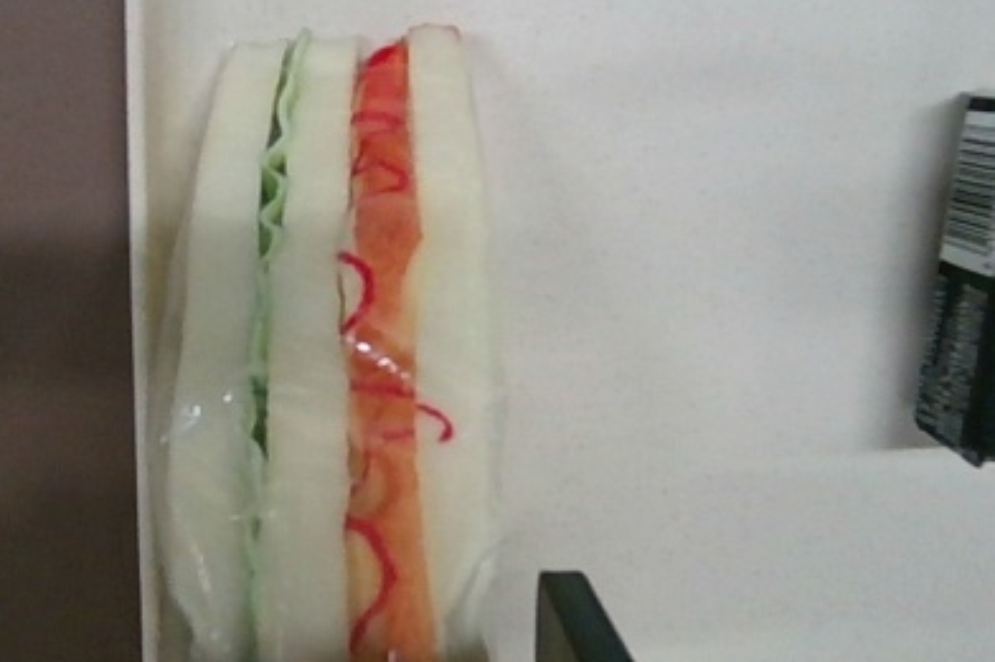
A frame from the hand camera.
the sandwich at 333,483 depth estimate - 13.9 centimetres
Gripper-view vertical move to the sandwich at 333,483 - up
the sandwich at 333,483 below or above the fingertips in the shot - above
